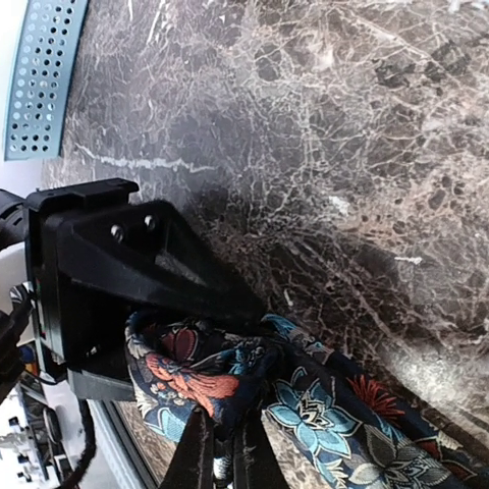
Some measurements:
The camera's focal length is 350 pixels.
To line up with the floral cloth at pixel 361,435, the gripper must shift right.
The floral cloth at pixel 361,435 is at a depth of 0.085 m.
